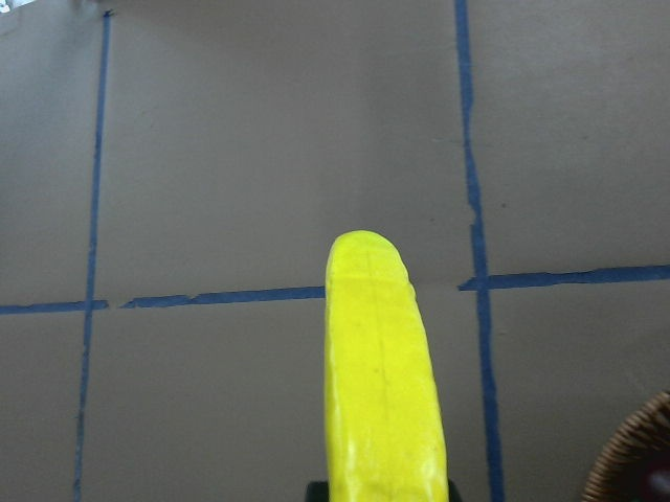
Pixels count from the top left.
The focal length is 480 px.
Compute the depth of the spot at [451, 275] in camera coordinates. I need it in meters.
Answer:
0.37 meters
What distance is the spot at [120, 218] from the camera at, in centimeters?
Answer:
51 centimeters
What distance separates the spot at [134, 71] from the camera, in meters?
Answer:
0.53 meters
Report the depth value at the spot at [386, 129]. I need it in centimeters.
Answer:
41 centimeters
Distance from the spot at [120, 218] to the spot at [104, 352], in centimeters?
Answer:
14 centimeters
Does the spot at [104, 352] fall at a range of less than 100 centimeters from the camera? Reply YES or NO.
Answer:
YES
